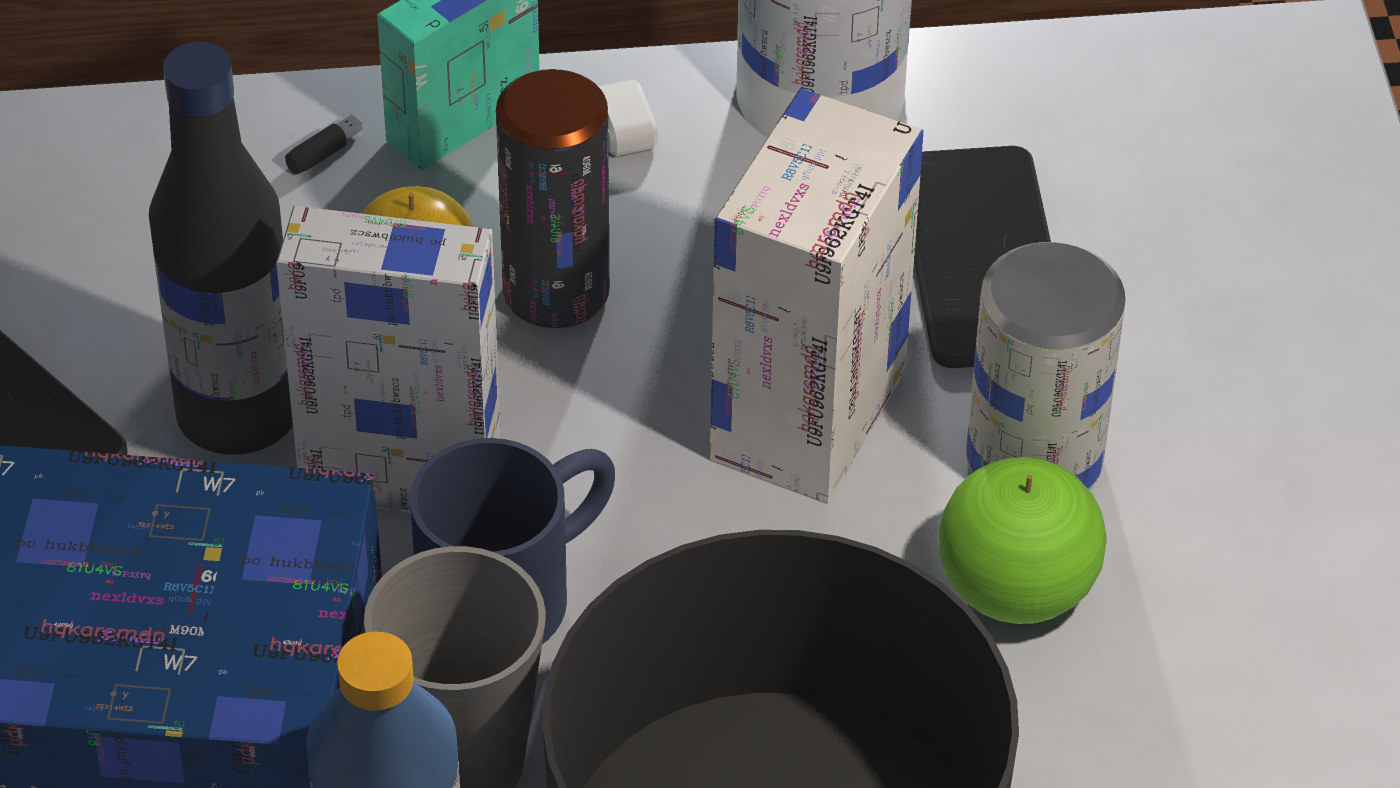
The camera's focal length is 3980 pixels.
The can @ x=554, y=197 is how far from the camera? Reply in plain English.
1.89 m.
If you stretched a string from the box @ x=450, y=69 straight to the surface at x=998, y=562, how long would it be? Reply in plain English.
Approximately 0.41 m.
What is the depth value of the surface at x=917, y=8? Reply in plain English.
2.44 m or so.
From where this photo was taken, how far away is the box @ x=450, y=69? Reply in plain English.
2.00 m, roughly.
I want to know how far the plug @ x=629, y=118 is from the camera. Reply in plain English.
Maybe 2.03 m.
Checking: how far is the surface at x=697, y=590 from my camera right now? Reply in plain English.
It's about 1.75 m away.
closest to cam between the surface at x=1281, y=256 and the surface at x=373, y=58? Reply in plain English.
The surface at x=1281, y=256 is the nearer one.
